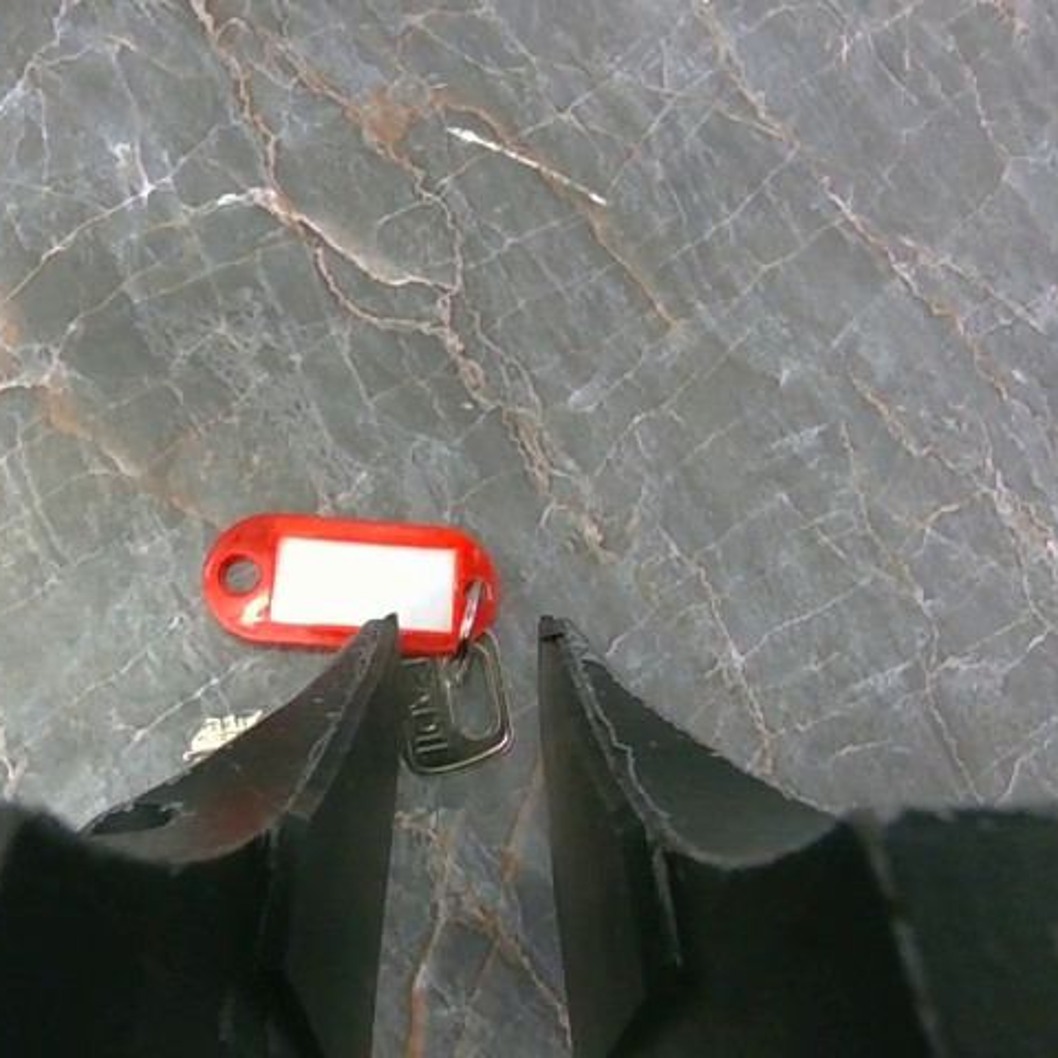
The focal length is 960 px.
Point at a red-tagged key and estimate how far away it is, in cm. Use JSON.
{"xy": [309, 574], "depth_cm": 15.4}
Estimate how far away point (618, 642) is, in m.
0.169
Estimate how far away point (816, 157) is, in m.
0.196
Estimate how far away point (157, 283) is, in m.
0.167
